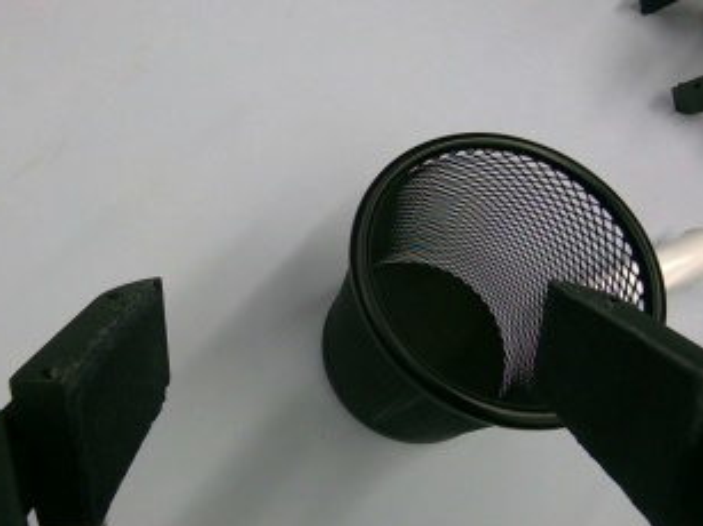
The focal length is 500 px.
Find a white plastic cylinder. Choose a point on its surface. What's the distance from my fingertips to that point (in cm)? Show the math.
Where the fingertips would meet: pixel (351, 307), depth ≈ 11.4 cm
White plastic cylinder: pixel (694, 254), depth ≈ 24.3 cm
Ahead = object depth − fingertip depth = 24.3 − 11.4 = 12.9 cm
Right of the fingertips ≈ 18.0 cm
Down from the fingertips ≈ -1.7 cm
Distance = √(ahead² + right² + down²) = √(12.9² + 18.0² + (-1.7)²) = 22.2 cm
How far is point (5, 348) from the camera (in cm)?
21.9
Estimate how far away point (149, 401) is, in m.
0.09
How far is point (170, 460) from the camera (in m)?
0.21
